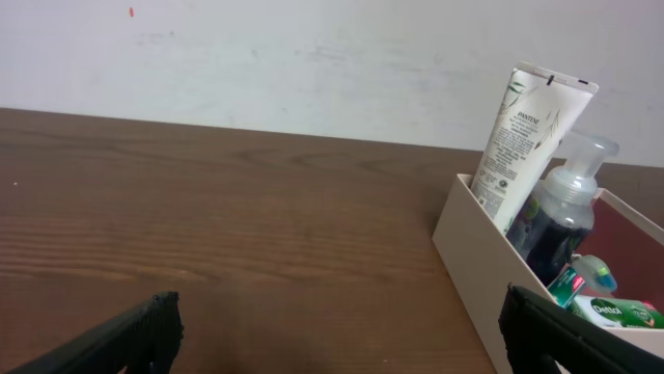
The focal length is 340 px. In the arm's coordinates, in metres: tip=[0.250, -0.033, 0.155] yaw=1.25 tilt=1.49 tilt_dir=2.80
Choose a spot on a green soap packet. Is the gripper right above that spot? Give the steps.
Green soap packet: pixel (607, 312)
Going straight down, the gripper lands: below the picture
Offset right in the picture ≈ 0.278 m
Offset up in the picture ≈ 0.141 m
Picture right, in the arm's axes = (cos(yaw), sin(yaw)) = (cos(1.25), sin(1.25)) = (0.315, 0.949)
Picture up, in the arm's axes = (-sin(yaw), cos(yaw)) = (-0.949, 0.315)
Move = offset right * picture right + offset up * picture up = 0.278 * (0.315, 0.949) + 0.141 * (-0.949, 0.315) = (-0.046, 0.308) m
New position = tip + move = (0.250, -0.033) + (-0.046, 0.308) = (0.204, 0.275) m
Distance to move = sqrt((-0.046)^2 + 0.308^2) = 0.311 m
Lined up (within 0.02 m)? 0.311 >= 0.02, so no
